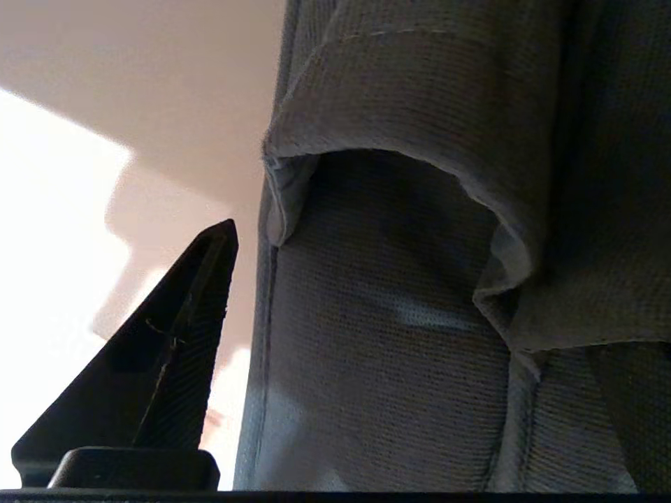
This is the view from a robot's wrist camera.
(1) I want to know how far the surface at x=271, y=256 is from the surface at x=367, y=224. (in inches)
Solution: About 1 inch
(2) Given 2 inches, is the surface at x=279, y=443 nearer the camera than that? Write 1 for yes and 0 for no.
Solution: 0
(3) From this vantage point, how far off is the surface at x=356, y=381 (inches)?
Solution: About 4 inches
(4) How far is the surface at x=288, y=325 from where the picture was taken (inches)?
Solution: About 5 inches
